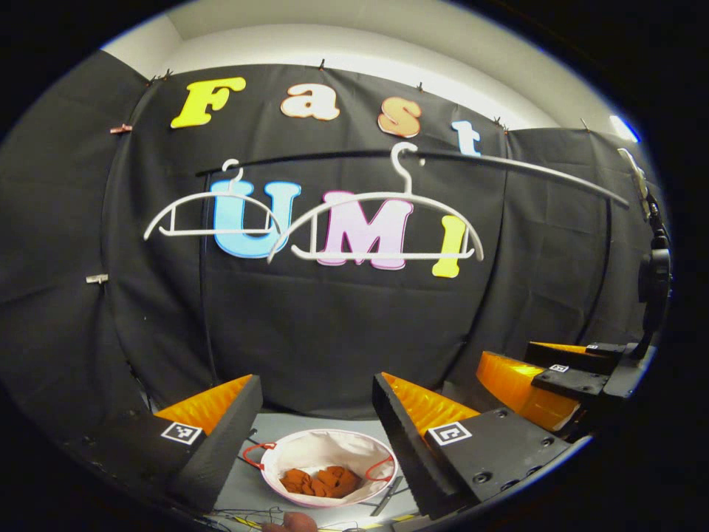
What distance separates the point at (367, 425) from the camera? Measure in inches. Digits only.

41.8

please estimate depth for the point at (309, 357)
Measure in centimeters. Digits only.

88.6

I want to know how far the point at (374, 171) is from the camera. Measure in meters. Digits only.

0.850

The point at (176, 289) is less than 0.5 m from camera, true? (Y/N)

N

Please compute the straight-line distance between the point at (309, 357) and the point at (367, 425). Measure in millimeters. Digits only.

687

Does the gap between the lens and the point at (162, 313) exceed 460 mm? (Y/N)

Y

